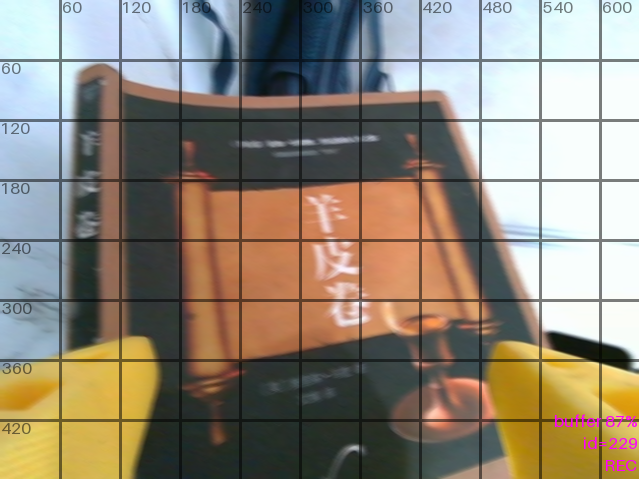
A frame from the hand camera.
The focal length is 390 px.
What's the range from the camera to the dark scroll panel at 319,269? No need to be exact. It's 13 cm away.
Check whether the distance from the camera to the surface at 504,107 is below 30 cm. no
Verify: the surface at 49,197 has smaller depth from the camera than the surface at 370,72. yes
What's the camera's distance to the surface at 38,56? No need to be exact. The camera is 15 cm from the surface at 38,56.
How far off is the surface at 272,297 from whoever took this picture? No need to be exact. I'd estimate 12 cm.
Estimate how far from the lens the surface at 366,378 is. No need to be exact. I'd say 12 cm.
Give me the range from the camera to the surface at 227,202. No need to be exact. Depth: 13 cm.
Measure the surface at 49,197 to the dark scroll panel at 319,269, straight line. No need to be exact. I get 12 cm.
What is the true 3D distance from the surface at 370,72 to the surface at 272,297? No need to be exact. About 37 cm apart.
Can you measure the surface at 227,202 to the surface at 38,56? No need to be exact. Somewhere around 10 cm.
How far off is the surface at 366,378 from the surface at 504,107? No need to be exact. Looks like 60 cm.
